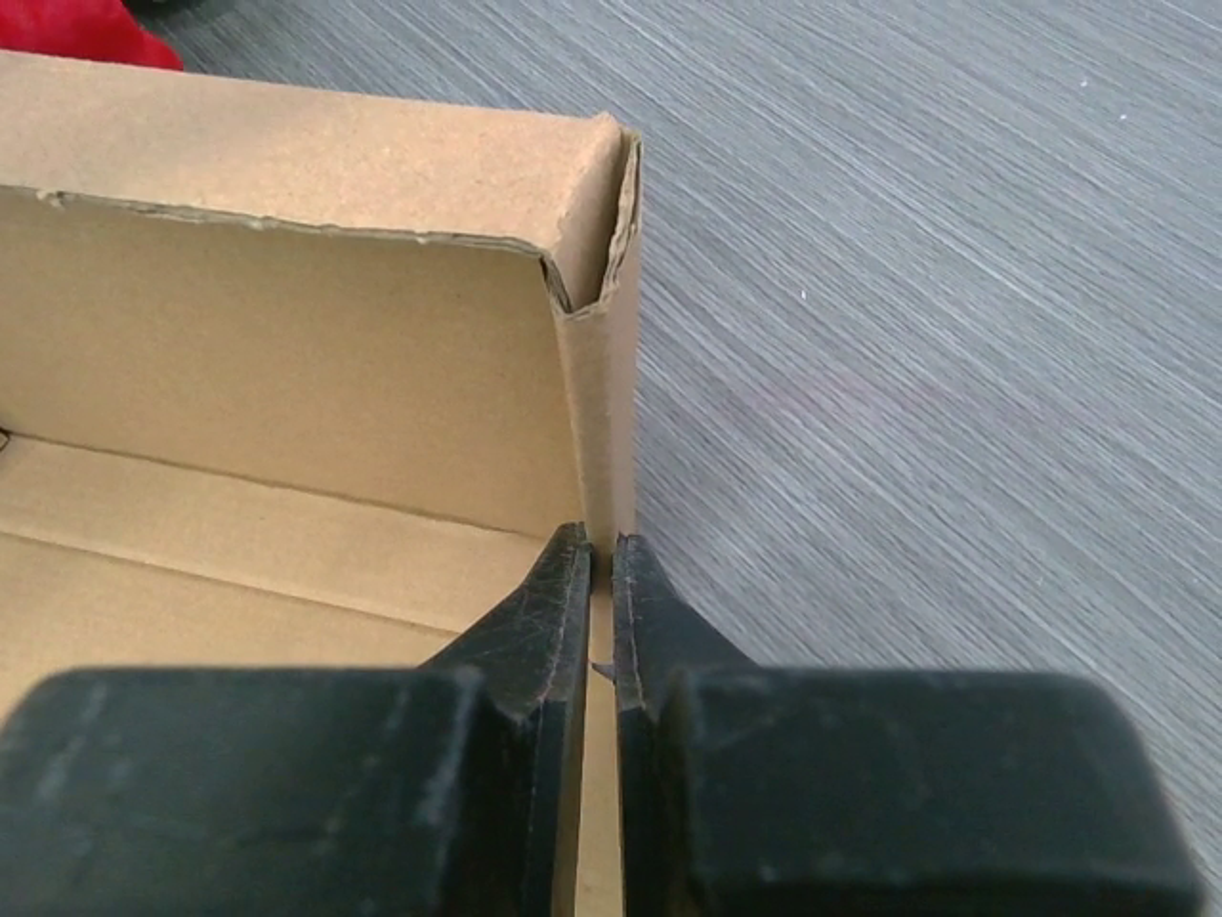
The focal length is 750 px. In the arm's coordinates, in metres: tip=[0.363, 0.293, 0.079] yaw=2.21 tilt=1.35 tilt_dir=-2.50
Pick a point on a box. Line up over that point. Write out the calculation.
Box: at (319, 329)
Spot straight below the gripper: (599, 548)
Error right in the picture: about -0.054 m
Error up in the picture: about 0.035 m
Picture right, in the arm's axes = (cos(yaw), sin(yaw)) = (cos(2.21), sin(2.21)) = (-0.597, 0.803)
Picture up, in the arm's axes = (-sin(yaw), cos(yaw)) = (-0.803, -0.597)
Move = error right * picture right + error up * picture up = -0.054 * (-0.597, 0.803) + 0.035 * (-0.803, -0.597) = (0.004, -0.064) m
New position = tip + move = (0.363, 0.293) + (0.004, -0.064) = (0.367, 0.229) m
Distance to move = sqrt(0.004^2 + (-0.064)^2) = 0.064 m
Lined up already (within 0.02 m)? 0.064 >= 0.02, so no
